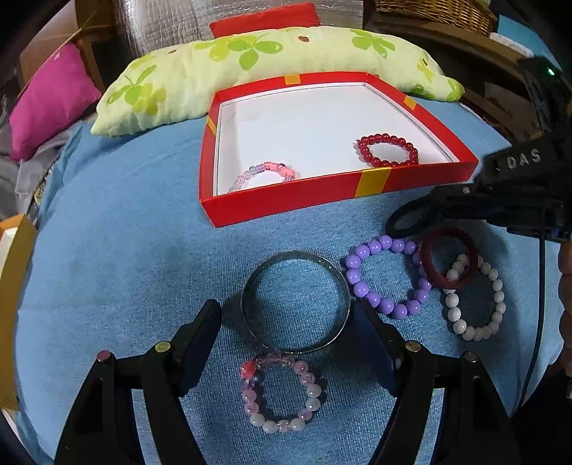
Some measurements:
the red box at [286, 204] depth (from camera): 0.156 meters
measured depth of the spot at pixel [306, 277]: 0.134 meters
real distance the red box at [286, 204] to the spot at pixel [394, 186]: 0.091 meters
the green leaf-print pillow at [250, 68] camera distance: 0.263 meters
depth of the spot at pixel [394, 186]: 0.160 meters
the spot at pixel [215, 250] depth (from camera): 0.150 meters
range to the spot at pixel [430, 297]: 0.117 meters
the spot at pixel [336, 252] distance to camera: 0.141 meters
